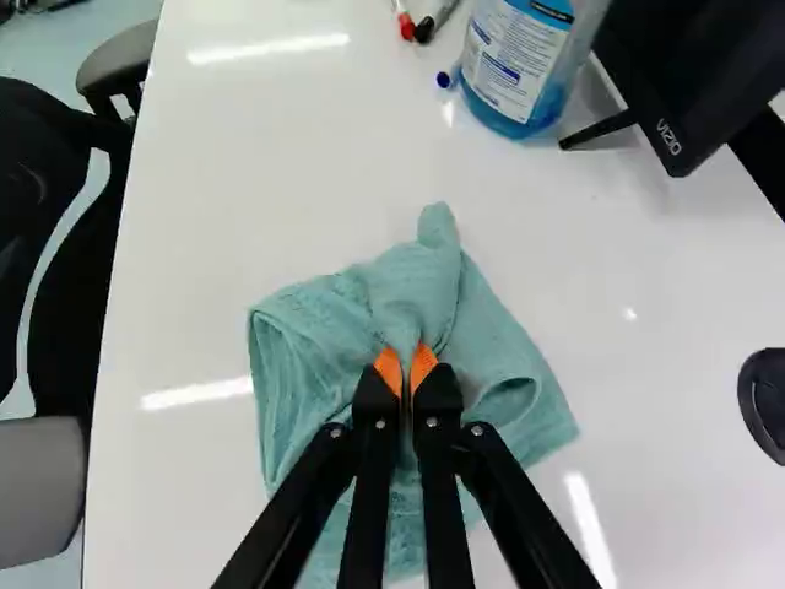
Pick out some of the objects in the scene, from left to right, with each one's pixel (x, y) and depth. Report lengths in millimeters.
1. black office chair: [119, 66]; 404 mm
2. red marker: [407, 27]; 327 mm
3. black marker: [428, 26]; 328 mm
4. blue marker: [448, 80]; 301 mm
5. blue liquid bottle: [520, 59]; 225 mm
6. black vizio monitor: [693, 75]; 189 mm

